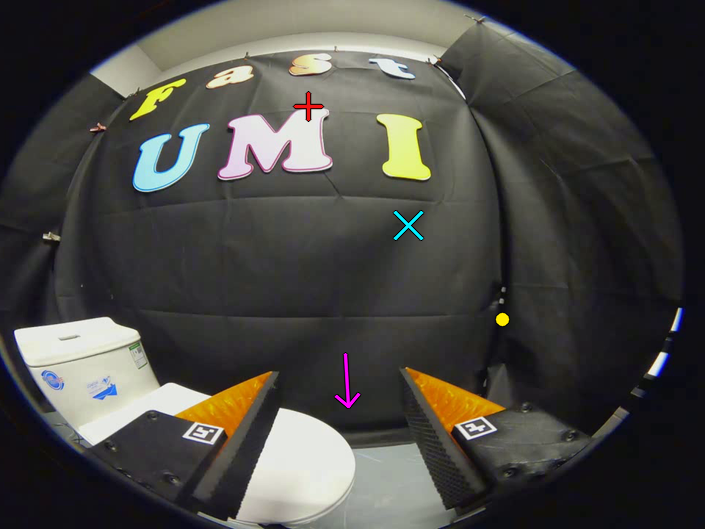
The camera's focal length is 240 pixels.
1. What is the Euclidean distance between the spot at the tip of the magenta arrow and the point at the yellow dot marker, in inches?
24.7 inches
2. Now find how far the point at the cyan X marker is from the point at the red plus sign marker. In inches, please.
24.0 inches
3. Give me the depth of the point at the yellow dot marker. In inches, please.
28.0 inches
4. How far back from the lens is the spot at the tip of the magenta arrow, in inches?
25.7 inches
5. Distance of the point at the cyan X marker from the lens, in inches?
27.5 inches
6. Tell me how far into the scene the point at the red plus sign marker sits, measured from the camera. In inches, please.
26.8 inches
